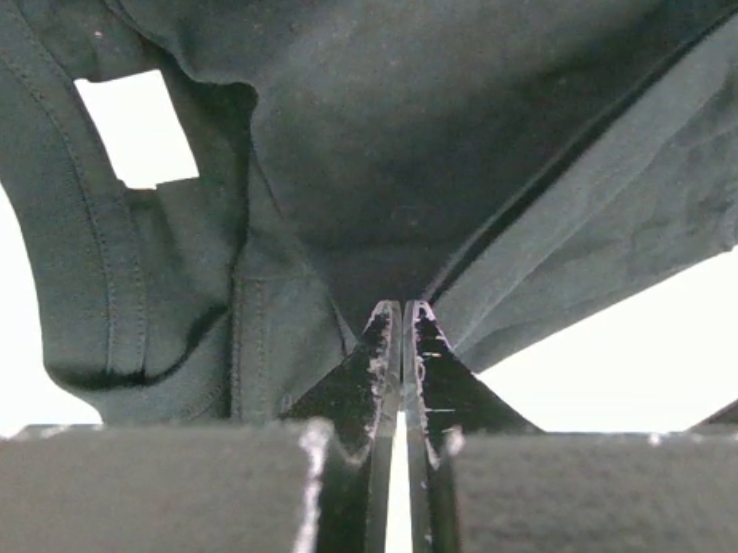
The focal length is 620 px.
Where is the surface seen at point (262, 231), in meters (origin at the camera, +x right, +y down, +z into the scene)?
(-0.033, -0.014, 0.195)

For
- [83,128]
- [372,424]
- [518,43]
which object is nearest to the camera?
[372,424]

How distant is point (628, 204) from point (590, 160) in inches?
1.92

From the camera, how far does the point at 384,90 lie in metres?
0.190

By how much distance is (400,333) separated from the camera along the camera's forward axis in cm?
12.2

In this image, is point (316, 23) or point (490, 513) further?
point (316, 23)

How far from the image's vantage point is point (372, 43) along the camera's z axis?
7.13 inches

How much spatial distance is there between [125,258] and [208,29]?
0.070 m

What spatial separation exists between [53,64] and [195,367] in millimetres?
96

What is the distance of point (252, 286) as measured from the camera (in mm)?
197

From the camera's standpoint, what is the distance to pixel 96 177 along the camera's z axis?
175 mm

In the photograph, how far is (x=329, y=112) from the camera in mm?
186

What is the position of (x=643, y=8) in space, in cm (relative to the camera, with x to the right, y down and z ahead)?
(9.5, -9.3, 20.6)

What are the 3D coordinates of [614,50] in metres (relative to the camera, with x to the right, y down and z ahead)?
(0.086, -0.080, 0.209)

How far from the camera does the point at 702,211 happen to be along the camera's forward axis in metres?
0.254

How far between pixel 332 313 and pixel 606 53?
0.429 ft

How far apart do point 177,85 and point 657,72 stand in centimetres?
15.8

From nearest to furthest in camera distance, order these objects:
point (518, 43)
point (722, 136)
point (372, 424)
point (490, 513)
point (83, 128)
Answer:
point (490, 513) < point (372, 424) < point (83, 128) < point (518, 43) < point (722, 136)

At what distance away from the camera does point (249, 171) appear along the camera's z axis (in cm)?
18.7

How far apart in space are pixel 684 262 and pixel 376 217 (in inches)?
5.90

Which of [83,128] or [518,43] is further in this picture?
[518,43]

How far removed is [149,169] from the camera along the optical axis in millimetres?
175

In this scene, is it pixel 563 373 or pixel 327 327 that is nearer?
pixel 327 327
